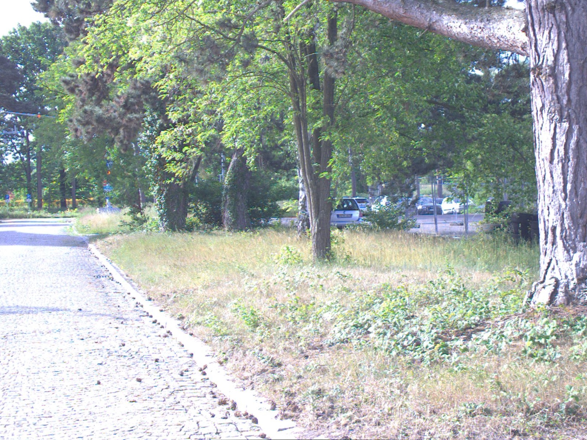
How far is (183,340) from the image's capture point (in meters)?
14.1

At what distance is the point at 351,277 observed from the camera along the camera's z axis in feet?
59.9

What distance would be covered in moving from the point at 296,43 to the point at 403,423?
15.1 meters

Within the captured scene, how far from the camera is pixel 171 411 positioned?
30.4 ft

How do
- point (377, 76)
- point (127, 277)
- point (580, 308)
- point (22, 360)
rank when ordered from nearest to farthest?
1. point (580, 308)
2. point (22, 360)
3. point (377, 76)
4. point (127, 277)

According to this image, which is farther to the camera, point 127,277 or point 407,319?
point 127,277

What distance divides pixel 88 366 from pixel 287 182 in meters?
37.2

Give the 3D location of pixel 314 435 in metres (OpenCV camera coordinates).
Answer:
(0.13, 1.30, 7.63)

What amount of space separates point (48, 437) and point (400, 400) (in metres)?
2.32

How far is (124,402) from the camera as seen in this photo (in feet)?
31.5

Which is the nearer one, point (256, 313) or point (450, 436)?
point (450, 436)

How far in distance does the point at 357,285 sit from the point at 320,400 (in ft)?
29.7

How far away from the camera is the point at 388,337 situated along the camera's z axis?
1075 centimetres

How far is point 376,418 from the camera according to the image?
24.9 ft

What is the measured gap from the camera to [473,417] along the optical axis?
7.32m

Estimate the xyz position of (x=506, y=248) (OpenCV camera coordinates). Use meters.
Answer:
(4.10, 0.54, 24.18)

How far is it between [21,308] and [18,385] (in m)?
7.72

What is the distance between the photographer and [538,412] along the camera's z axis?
7.29 metres

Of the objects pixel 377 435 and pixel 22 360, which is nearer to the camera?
pixel 377 435

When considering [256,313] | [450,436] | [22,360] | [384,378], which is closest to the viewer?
[450,436]

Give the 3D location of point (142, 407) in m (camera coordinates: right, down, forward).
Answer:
(-1.13, 1.40, 9.41)

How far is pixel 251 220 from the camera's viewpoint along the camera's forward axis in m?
40.2

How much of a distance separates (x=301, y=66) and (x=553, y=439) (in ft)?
50.3
